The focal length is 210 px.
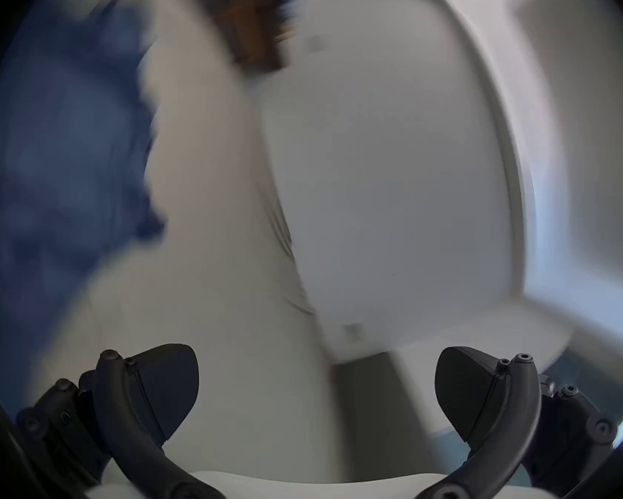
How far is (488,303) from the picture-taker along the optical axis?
1450 millimetres

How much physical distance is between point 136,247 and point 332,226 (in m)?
1.21

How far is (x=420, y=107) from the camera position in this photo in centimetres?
114.6

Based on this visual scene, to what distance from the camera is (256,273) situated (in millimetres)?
708

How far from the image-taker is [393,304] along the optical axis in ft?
4.88

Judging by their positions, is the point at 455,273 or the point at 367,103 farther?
the point at 455,273

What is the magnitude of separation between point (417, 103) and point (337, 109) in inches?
23.08

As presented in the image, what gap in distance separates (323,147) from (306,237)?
60.7cm

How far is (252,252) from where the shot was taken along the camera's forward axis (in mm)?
723

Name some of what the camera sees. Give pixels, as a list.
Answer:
- shirt [47,168]

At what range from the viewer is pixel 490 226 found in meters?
1.31

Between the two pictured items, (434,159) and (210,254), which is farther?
(434,159)

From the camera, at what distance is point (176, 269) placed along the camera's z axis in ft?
1.12

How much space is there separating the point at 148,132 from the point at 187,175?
15.1 centimetres

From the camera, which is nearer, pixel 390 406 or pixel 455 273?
pixel 390 406

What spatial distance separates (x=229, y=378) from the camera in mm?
370

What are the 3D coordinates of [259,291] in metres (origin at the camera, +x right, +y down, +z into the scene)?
(-0.172, 0.139, 0.688)

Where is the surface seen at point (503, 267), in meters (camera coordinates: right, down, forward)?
(1.706, 0.184, 1.375)
